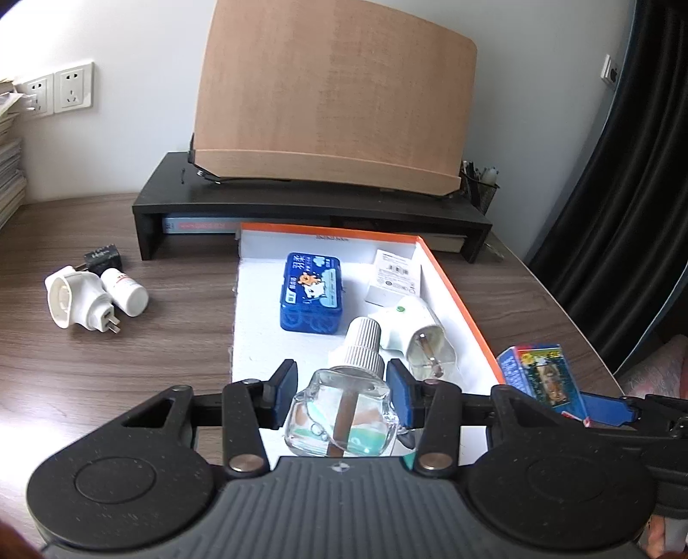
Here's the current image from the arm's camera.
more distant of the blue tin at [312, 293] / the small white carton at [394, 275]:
the small white carton
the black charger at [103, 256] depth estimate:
30 centimeters
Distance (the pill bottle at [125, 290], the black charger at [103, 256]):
9 centimeters
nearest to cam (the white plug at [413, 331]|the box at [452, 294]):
the white plug
